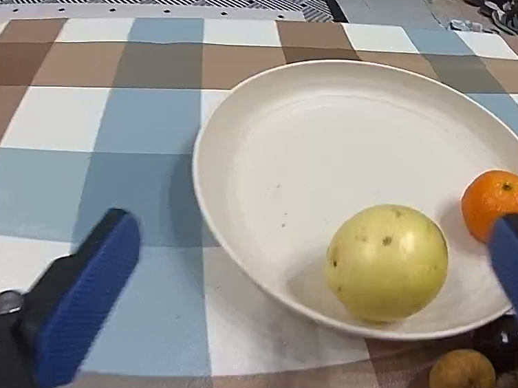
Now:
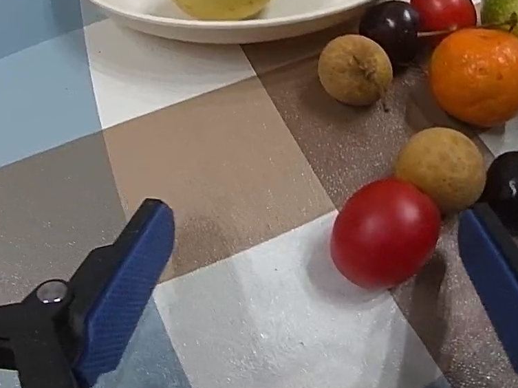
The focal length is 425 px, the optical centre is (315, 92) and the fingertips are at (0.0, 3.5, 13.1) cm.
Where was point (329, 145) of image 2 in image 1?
out of view
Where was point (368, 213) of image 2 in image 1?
out of view
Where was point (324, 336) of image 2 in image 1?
out of view
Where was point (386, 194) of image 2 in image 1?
out of view
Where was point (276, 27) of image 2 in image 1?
[407, 338]
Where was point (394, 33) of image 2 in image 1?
[505, 347]
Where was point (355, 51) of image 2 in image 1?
[471, 373]
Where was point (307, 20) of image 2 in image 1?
[437, 336]
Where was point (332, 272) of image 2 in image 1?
out of view
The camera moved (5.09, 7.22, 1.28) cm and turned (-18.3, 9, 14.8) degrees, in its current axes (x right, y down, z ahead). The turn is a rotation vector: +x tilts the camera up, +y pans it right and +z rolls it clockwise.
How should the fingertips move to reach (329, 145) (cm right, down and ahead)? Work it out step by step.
Same point in image 1: out of view, so can't triangulate
Depth ≈ 18.5 cm
Right of the camera = (x - centre x) * depth / focal length = (329 - 315) * 18.5 / 425 = 0.6 cm
Down from the camera = (y - centre y) * depth / focal length = (145 - 92) * 18.5 / 425 = 2.3 cm
From the fingertips = (right, down, depth) - fingertips = (0.6, 2.3, 18.5) - (0.0, 3.5, 13.1) = (0.6, -1.2, 5.4) cm
Between the fingers? no
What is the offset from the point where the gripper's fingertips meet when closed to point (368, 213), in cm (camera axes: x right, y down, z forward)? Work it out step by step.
Same point in image 1: out of view, so can't triangulate
Depth ≈ 13.2 cm
Right of the camera ≈ 1.7 cm
Down from the camera ≈ 3.9 cm
From the fingertips = (right, down, depth) - fingertips = (1.7, 3.9, 13.2) - (0.0, 3.5, 13.1) = (1.7, 0.4, 0.1) cm
Between the fingers? yes
